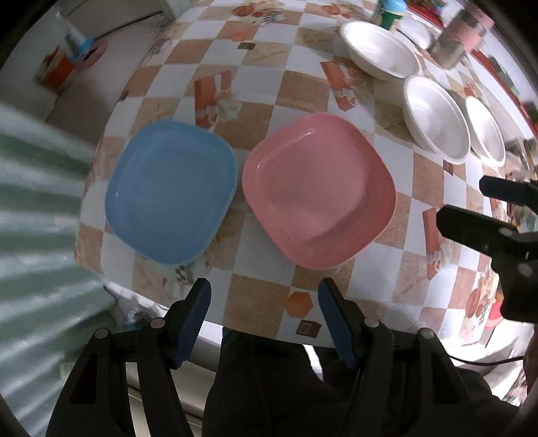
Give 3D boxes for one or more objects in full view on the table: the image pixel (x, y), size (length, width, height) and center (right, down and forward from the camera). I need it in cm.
1. blue plastic plate: [172, 187], [13.9, 13.9, 3.1], [-10.5, -3.1, 19.5] cm
2. pink plastic plate: [316, 185], [14.0, 13.9, 2.3], [5.5, -3.1, 19.8] cm

